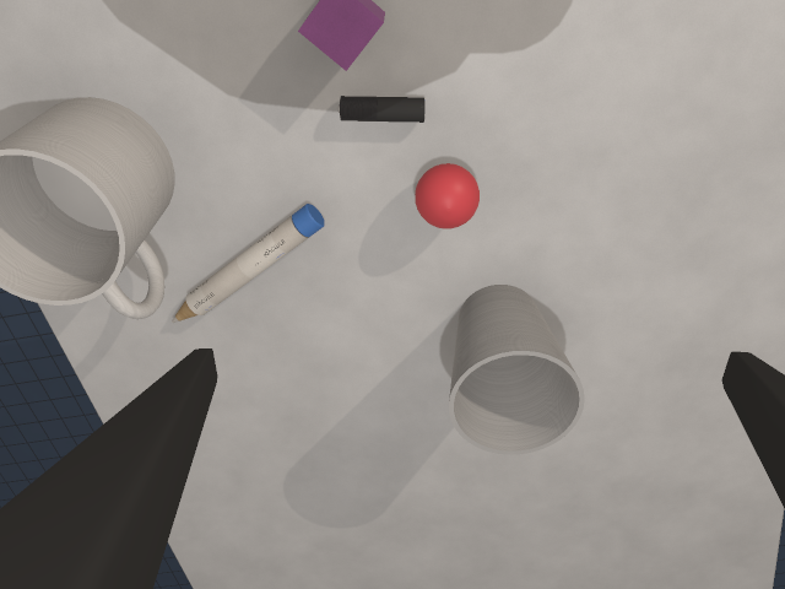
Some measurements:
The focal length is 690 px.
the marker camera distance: 0.452 m
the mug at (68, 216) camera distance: 0.451 m
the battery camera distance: 0.401 m
